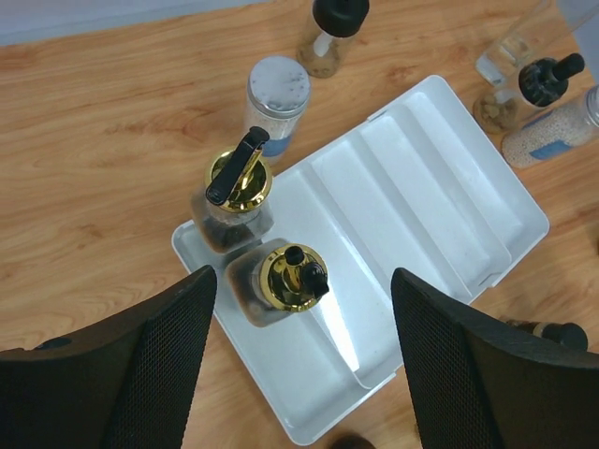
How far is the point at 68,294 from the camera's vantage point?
0.391 meters

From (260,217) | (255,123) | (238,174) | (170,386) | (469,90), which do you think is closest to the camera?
(170,386)

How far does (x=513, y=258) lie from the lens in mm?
484

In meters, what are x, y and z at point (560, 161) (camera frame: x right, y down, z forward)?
(0.407, -0.106, 0.578)

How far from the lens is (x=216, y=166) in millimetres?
186

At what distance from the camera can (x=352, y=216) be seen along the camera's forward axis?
1.562 feet

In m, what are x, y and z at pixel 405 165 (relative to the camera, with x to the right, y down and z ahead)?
(0.139, -0.086, 0.507)

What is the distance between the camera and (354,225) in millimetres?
475

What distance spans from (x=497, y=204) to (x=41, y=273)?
0.590 m

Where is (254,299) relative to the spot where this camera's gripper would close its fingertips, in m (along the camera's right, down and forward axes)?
(-0.033, 0.027, 0.090)

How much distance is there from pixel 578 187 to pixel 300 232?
1.524 feet

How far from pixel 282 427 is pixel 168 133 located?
0.375 m

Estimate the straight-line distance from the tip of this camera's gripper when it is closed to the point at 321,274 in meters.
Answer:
0.015

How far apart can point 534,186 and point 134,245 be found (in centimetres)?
57.4

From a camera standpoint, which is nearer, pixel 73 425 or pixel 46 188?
pixel 73 425

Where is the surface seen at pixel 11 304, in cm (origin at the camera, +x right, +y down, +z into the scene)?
(-30.8, 8.1, 37.8)

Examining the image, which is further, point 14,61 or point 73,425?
point 14,61

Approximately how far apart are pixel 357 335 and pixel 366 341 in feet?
0.044

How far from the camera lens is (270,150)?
408 mm

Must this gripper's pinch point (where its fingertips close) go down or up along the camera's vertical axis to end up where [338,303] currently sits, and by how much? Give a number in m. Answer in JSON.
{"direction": "down", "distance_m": 0.074}

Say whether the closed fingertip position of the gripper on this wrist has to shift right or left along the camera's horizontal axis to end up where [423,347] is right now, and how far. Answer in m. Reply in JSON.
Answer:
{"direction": "right", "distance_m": 0.036}

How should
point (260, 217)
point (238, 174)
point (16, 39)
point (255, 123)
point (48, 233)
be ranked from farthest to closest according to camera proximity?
point (16, 39), point (48, 233), point (255, 123), point (260, 217), point (238, 174)

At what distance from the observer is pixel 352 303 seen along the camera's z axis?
45.7 cm

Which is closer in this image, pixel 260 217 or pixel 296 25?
pixel 260 217

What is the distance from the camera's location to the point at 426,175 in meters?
0.512

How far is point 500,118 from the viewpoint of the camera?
52.3 centimetres

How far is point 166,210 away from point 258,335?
183mm
